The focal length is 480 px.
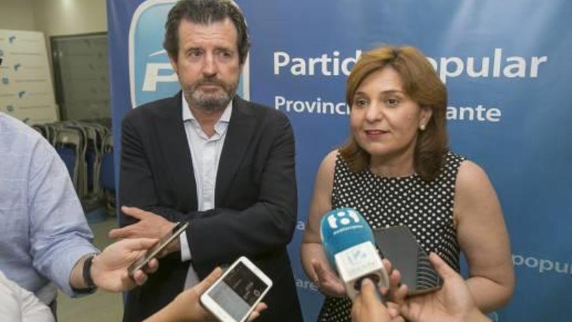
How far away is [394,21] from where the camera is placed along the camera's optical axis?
2.11m

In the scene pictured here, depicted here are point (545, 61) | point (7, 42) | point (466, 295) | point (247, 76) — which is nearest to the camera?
point (466, 295)

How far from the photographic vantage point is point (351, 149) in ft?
5.07

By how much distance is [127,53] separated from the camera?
2.84m

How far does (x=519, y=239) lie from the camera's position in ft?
6.73

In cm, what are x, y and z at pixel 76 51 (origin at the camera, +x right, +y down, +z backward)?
(-326, -170, -753)

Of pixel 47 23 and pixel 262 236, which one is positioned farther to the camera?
pixel 47 23

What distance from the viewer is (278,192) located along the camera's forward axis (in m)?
1.43

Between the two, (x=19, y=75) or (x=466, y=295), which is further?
(x=19, y=75)

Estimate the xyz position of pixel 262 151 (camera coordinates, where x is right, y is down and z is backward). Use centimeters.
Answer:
(-7, -3, -147)

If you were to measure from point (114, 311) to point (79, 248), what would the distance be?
2.38 metres

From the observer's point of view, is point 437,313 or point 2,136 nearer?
point 437,313

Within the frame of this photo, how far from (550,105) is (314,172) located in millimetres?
1086

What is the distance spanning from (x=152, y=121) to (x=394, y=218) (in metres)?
0.79

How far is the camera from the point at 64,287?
125cm

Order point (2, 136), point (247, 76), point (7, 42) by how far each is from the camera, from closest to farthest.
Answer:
point (2, 136)
point (247, 76)
point (7, 42)

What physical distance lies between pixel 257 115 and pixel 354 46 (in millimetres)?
875

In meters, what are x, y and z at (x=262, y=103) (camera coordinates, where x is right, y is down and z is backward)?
(-0.12, -0.30, -2.50)

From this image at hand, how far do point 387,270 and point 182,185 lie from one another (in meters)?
0.74

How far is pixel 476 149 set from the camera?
206 cm

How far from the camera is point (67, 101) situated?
7949mm

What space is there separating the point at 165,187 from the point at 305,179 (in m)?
1.12

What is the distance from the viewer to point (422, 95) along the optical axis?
1368 millimetres
